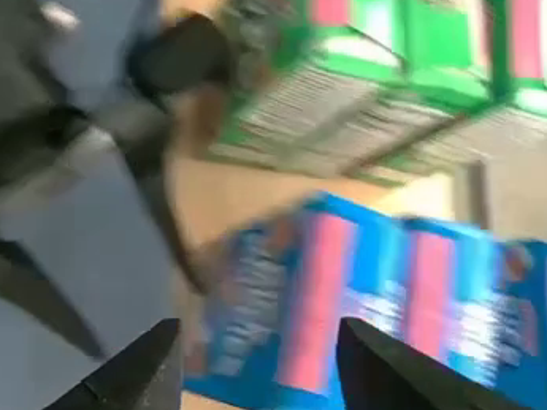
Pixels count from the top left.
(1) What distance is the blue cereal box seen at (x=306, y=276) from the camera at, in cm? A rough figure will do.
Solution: 16
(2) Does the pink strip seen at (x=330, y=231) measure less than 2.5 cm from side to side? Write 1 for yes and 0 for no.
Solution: 1
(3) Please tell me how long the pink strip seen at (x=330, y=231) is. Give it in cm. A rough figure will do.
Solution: 5
